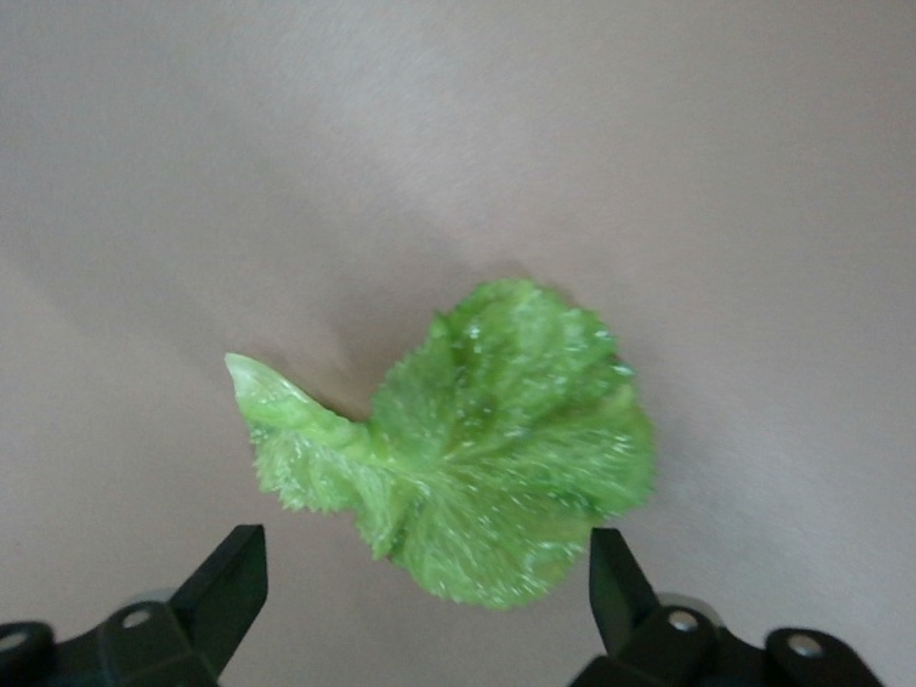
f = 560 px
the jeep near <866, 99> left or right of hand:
not in the image
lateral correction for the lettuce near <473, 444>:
right
